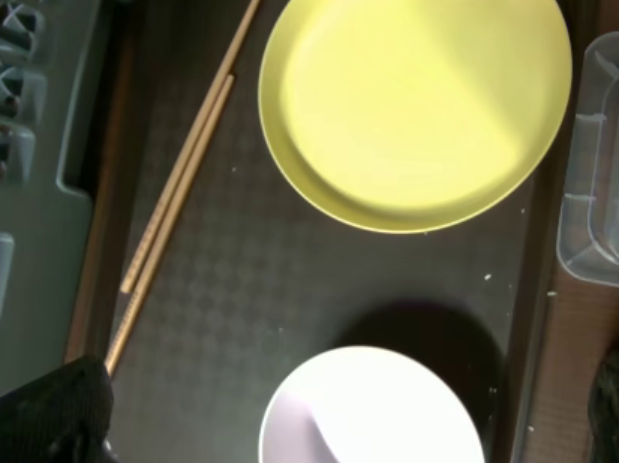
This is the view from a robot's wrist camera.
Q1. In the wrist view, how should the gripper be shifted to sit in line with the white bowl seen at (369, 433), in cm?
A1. 1 right, then 17 down

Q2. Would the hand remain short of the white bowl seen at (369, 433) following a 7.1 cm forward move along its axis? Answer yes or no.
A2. Yes

